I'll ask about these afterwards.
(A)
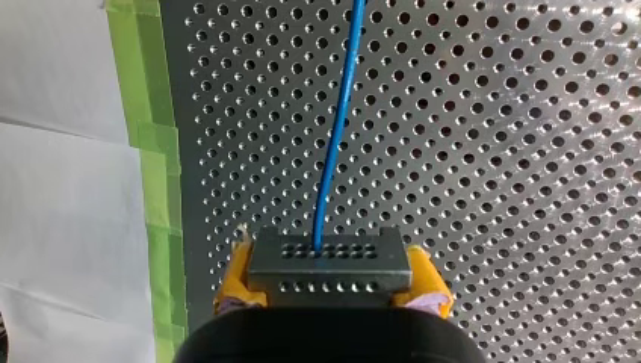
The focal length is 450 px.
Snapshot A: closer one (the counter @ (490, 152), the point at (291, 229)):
counter @ (490, 152)
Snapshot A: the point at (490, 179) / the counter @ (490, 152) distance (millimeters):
23
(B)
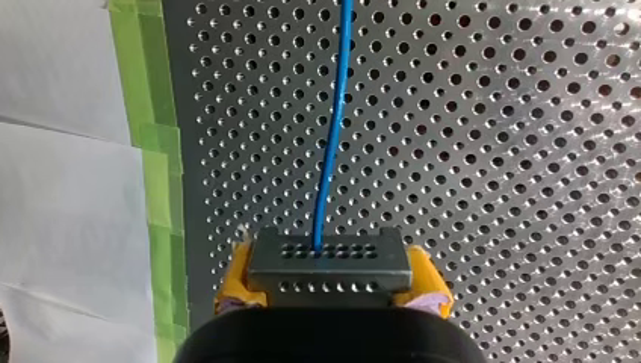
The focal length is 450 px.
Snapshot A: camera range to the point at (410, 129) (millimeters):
360
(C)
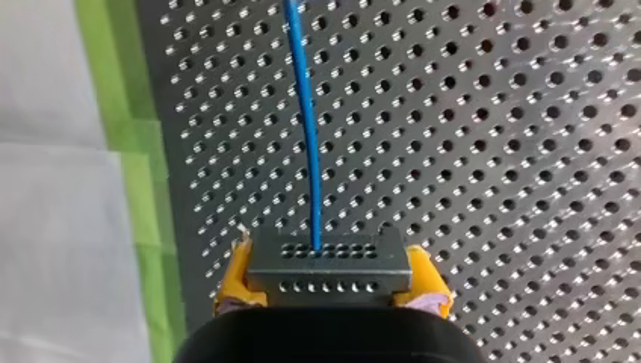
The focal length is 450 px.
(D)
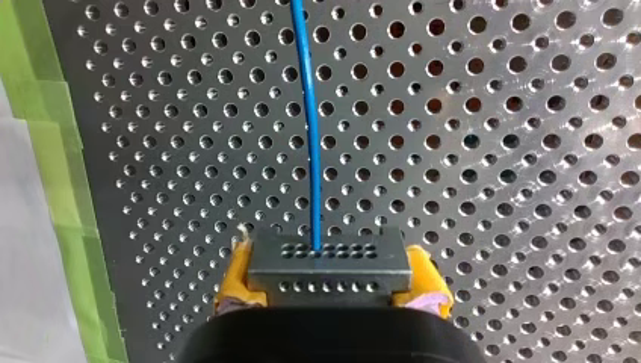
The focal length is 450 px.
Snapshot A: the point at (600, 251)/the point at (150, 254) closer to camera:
point at (600, 251)
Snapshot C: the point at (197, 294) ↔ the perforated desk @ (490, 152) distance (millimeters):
268
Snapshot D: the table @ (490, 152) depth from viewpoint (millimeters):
252
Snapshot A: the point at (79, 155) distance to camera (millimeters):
453
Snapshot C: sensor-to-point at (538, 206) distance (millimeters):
300
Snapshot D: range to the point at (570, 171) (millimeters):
246
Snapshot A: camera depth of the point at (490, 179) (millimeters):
362
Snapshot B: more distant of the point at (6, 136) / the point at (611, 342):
point at (6, 136)
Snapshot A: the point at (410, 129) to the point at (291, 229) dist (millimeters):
146
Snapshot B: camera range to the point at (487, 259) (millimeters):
391
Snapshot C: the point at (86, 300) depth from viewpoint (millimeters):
451
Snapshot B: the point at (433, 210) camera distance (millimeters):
384
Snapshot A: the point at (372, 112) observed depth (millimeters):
362
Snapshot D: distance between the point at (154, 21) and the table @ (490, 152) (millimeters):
206
